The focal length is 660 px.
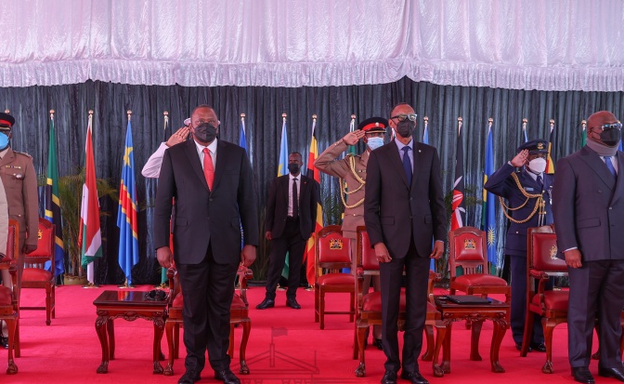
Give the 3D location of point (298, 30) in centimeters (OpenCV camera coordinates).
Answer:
(-19, -223, 919)

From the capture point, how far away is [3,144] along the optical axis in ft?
18.1

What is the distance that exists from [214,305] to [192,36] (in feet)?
19.2

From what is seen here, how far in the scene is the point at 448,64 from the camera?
362 inches

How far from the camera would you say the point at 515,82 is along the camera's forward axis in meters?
9.45

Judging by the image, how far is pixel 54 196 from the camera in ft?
28.5

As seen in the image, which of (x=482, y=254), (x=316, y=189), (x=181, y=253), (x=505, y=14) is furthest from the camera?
(x=505, y=14)

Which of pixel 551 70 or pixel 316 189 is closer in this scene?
pixel 316 189

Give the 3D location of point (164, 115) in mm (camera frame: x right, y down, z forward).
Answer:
(-2081, -1077, 9280)

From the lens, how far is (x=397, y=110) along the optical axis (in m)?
4.32

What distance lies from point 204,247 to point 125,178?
5273mm

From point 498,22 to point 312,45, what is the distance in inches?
102

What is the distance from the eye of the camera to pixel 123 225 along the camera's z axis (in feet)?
28.9

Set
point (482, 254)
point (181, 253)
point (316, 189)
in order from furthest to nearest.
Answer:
1. point (316, 189)
2. point (482, 254)
3. point (181, 253)

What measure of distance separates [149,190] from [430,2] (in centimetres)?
466

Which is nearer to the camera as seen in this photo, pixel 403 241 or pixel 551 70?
pixel 403 241

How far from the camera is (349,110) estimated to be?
9509mm

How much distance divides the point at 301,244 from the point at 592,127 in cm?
383

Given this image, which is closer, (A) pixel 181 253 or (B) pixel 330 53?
(A) pixel 181 253

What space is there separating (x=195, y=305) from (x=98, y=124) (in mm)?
5772

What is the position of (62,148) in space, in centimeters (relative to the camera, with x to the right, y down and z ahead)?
(-352, -62, 919)

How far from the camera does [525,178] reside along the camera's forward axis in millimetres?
5593

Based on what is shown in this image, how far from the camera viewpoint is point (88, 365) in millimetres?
4571
